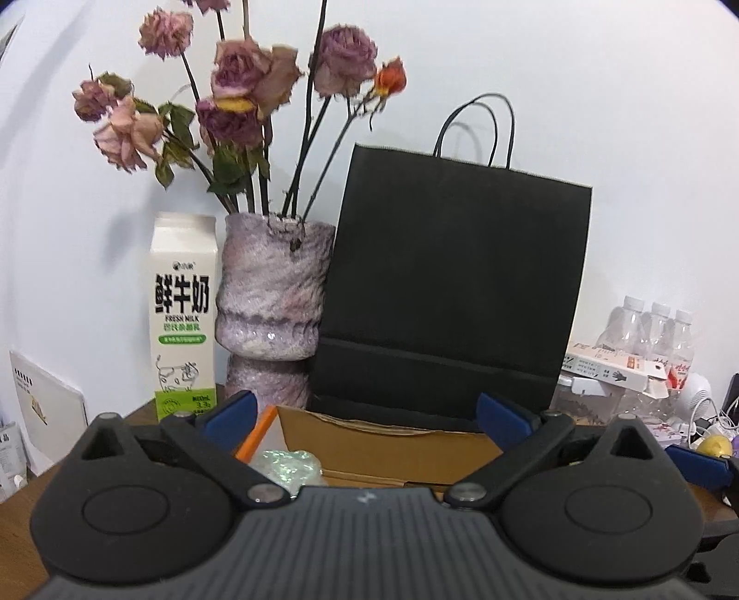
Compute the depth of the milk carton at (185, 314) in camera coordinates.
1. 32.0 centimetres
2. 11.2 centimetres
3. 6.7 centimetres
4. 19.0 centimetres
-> 1
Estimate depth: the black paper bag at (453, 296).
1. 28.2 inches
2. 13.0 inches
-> 2
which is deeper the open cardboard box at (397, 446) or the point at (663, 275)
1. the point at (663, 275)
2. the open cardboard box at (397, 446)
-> 1
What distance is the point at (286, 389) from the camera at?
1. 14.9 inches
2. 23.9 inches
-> 1
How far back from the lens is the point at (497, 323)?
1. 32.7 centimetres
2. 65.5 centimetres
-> 1
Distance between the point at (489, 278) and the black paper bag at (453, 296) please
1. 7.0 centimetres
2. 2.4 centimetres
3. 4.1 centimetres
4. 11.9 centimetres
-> 3
